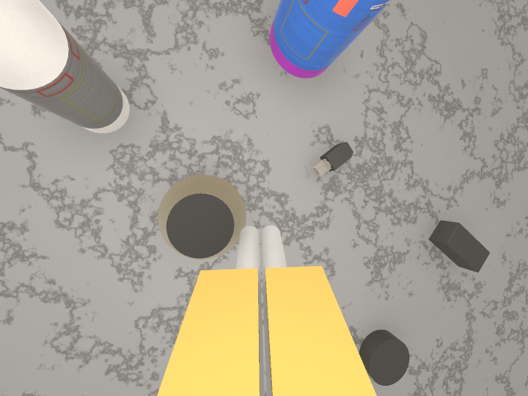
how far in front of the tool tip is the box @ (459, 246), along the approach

0.097 metres.

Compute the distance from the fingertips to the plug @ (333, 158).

Around 0.133 metres, I'd say.

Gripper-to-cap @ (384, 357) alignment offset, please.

The move is 0.134 metres to the right and 0.181 metres down.

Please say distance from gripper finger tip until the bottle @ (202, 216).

About 0.038 metres straight-line.

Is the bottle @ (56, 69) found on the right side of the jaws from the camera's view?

No.

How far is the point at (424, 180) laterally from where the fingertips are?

That's 0.197 metres to the right.

